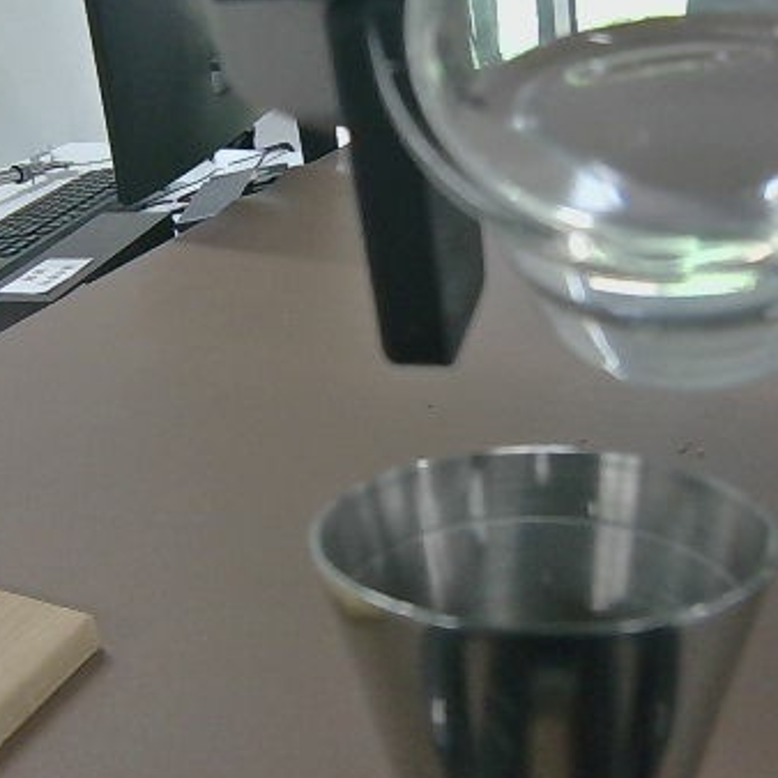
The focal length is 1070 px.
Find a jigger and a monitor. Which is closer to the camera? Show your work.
Jigger: pixel (546, 606), depth ≈ 18.2 cm
Monitor: pixel (173, 111), depth ≈ 97.8 cm
Compare the depths: 18.2 < 97.8
Closer: jigger
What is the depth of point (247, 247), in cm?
88.2
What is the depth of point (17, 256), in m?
1.128
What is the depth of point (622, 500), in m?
0.184
